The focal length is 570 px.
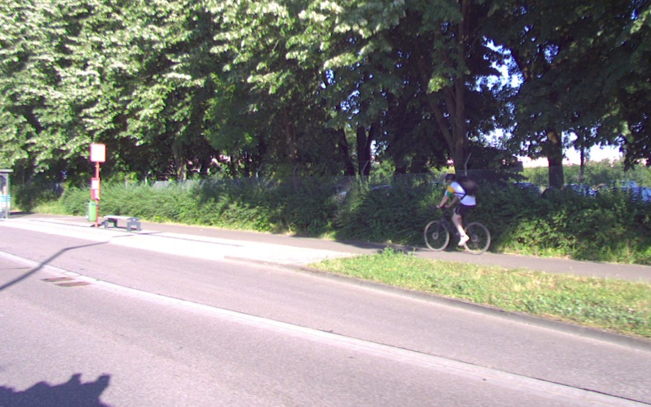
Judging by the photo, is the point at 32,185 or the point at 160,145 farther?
the point at 32,185

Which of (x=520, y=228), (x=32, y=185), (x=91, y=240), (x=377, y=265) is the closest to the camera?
(x=377, y=265)

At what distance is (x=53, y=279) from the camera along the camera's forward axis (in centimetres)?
1142

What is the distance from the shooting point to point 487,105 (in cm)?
1686

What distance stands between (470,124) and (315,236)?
20.3 feet

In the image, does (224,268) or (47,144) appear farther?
(47,144)

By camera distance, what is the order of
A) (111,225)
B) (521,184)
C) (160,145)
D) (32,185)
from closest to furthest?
(521,184), (111,225), (160,145), (32,185)

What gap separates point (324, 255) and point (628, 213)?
252 inches

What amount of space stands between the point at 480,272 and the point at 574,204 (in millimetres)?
3481

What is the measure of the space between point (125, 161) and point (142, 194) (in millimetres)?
9347

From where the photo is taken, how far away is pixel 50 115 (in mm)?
29430

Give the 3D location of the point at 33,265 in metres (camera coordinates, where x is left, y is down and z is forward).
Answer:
(6.35, 1.29, 13.24)

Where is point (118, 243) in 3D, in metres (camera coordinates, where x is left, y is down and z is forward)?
(5.72, 1.08, 16.62)

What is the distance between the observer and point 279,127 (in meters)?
24.4

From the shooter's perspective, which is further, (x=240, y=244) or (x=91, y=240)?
(x=91, y=240)

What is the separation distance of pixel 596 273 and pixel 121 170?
2948cm

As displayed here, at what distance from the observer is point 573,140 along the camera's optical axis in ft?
41.2

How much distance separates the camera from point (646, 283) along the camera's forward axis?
7.89 metres

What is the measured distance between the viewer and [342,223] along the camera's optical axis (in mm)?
18737

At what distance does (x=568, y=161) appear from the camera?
1313 cm

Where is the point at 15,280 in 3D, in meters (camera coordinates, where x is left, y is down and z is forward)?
(5.61, 1.35, 11.09)

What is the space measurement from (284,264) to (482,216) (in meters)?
4.24

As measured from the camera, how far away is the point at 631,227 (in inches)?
430
